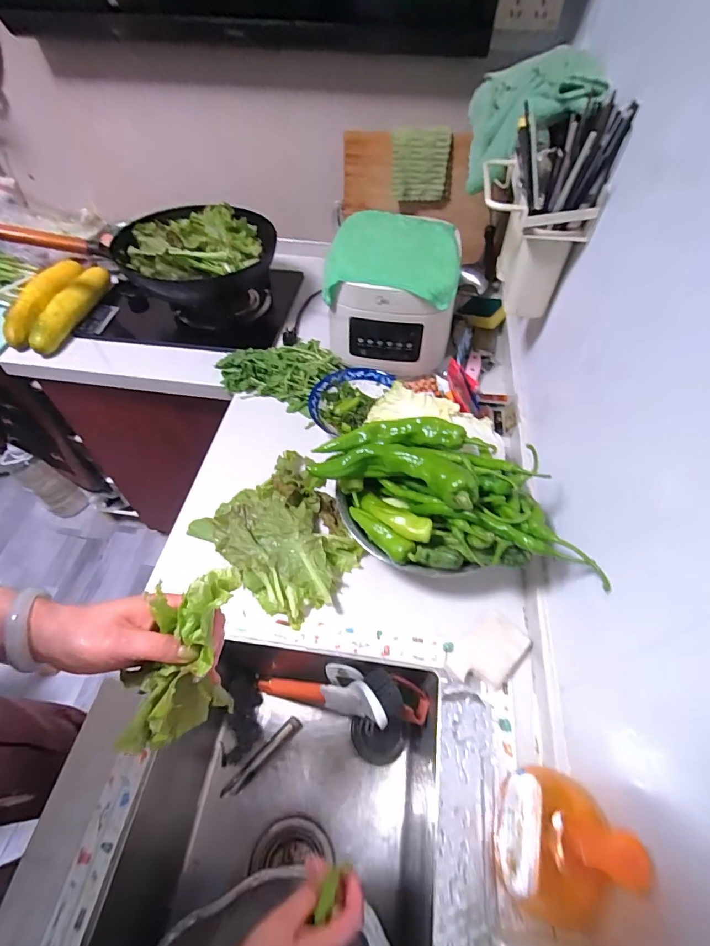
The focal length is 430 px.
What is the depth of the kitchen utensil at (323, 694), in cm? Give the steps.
Edge pixels: (258, 681), (387, 720)
True size ≈ 18.7 cm
Size in pixels = √((387 − 258)² + (720 − 681)²) = 135 px
Depth = focal length × true size / size in pixels = 430 × 18.7 / 135 = 59.6 cm
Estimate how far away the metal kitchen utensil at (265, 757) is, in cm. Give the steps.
Edge pixels: (298, 719), (222, 797)
True size ≈ 15.8 cm
Size in pixels = √((298 − 222)² + (797 − 719)²) = 109 px
Depth = focal length × true size / size in pixels = 430 × 15.8 / 109 = 62.3 cm
